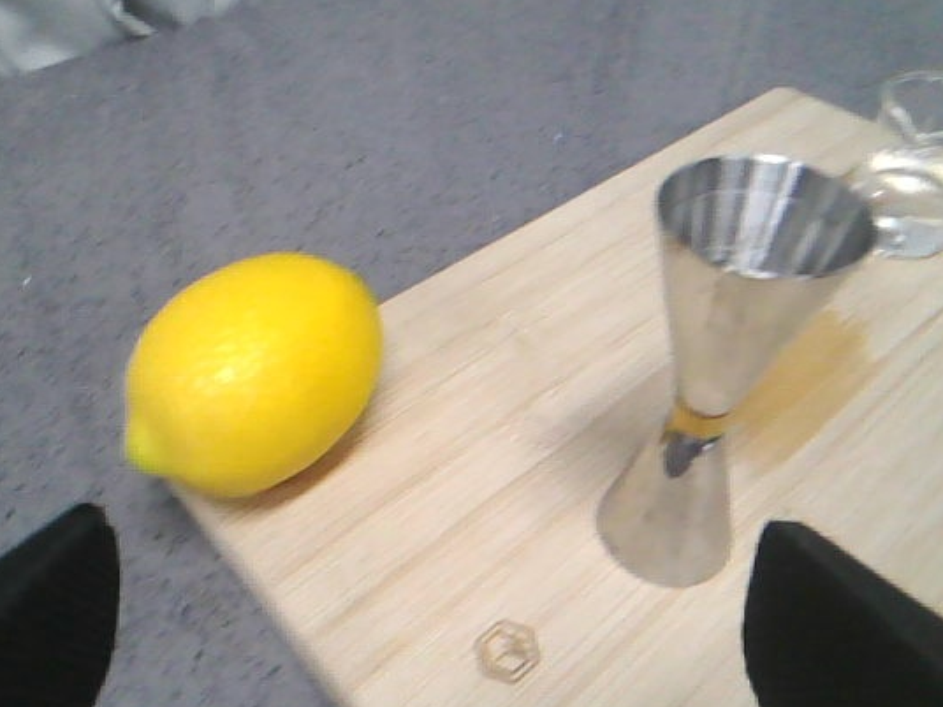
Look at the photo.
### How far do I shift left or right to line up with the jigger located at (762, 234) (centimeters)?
I'd say 8.0 cm right.

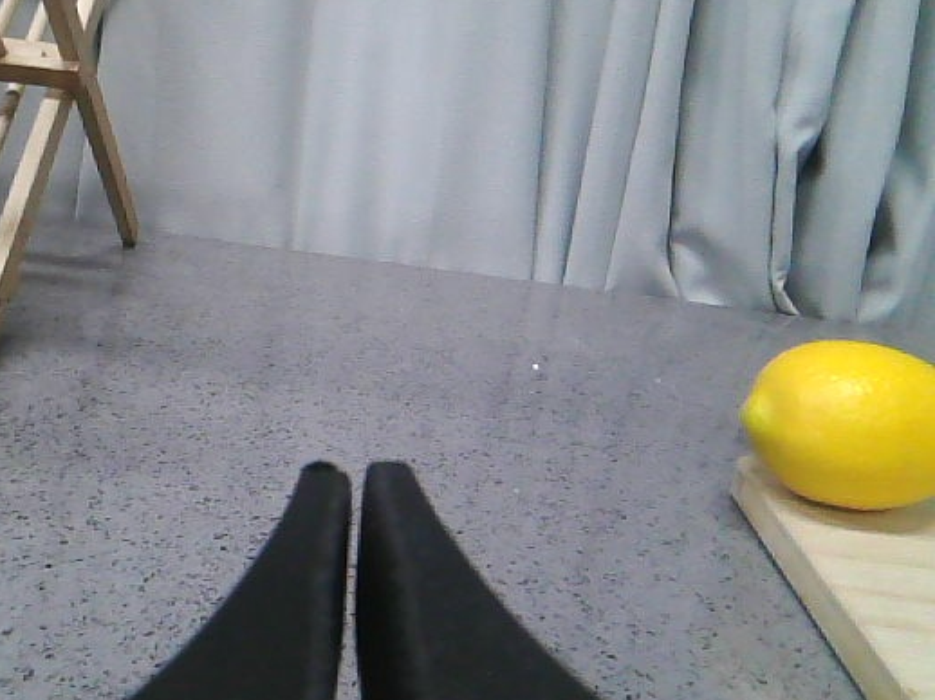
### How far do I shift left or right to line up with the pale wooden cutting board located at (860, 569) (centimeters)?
I'd say 17.7 cm right.

